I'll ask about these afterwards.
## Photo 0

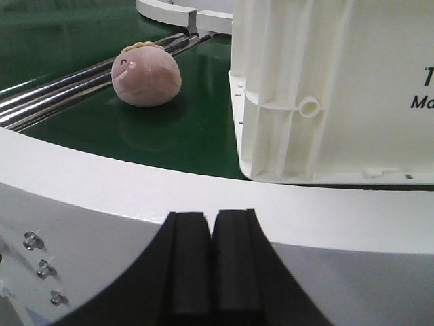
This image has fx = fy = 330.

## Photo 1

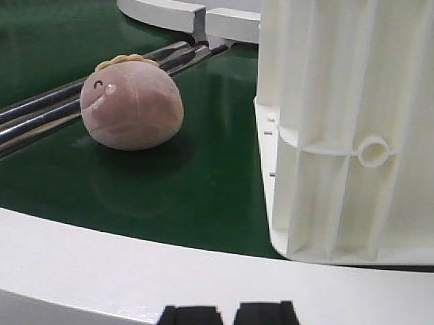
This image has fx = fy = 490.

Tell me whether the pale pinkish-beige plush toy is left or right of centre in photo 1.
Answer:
left
